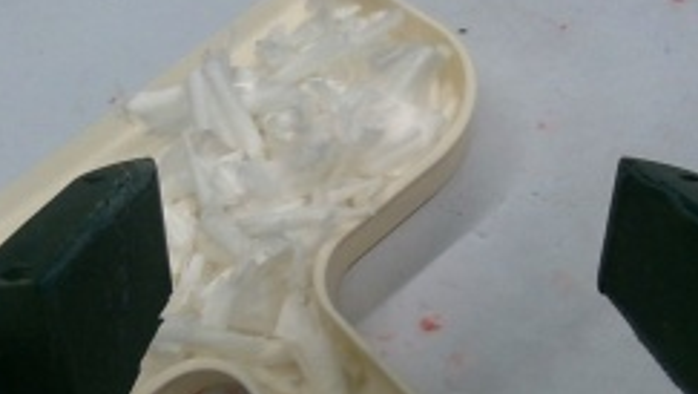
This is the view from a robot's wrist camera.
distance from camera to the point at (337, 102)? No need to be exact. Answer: About 16 centimetres
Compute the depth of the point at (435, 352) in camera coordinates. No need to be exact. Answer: About 15 centimetres
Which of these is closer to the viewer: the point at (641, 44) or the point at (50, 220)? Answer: The point at (50, 220)
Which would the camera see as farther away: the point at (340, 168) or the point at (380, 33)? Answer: The point at (380, 33)
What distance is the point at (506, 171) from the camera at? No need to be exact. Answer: About 17 centimetres
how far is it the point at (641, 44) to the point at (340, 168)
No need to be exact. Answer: About 10 centimetres
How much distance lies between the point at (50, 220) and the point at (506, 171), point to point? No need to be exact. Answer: About 12 centimetres
